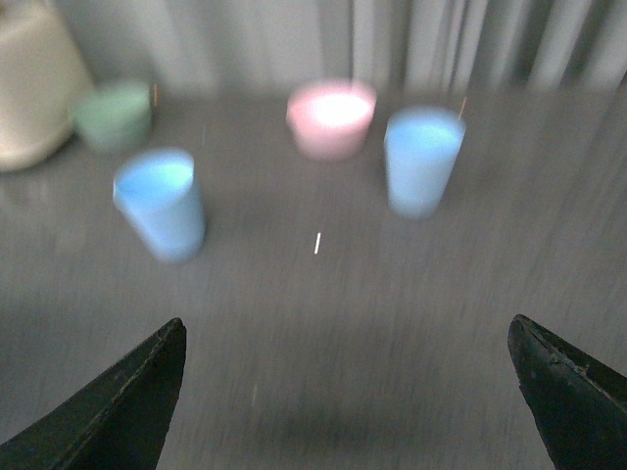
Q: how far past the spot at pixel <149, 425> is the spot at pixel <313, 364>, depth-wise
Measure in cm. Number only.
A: 20.2
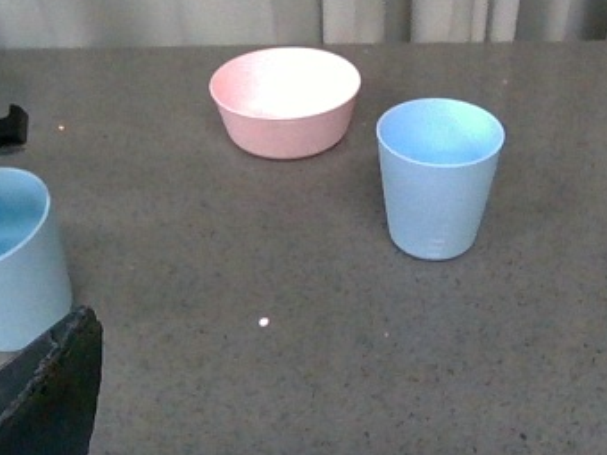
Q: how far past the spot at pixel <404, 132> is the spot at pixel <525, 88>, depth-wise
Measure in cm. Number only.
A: 18.6
